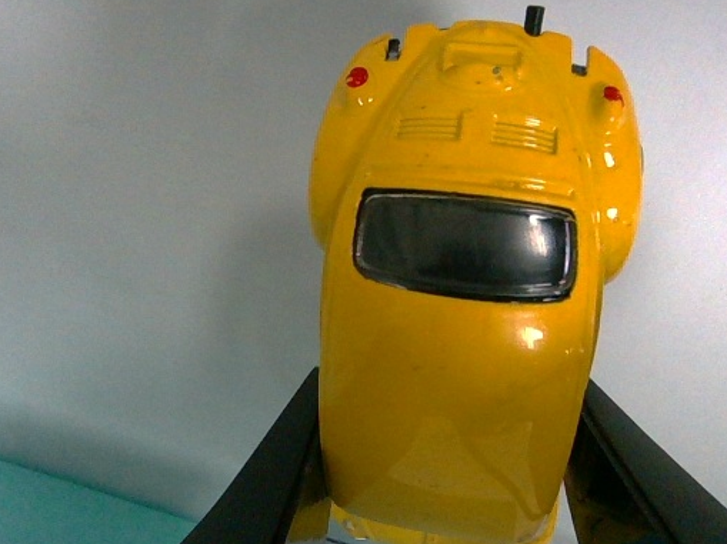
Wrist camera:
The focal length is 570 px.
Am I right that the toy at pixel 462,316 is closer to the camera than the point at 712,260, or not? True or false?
true
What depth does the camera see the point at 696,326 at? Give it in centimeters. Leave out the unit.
13.8
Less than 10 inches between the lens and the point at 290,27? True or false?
true
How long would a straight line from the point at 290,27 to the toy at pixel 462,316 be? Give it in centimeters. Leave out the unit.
9.4
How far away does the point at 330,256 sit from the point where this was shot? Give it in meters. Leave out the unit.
0.072
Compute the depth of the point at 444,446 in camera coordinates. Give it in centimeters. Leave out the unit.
7.2
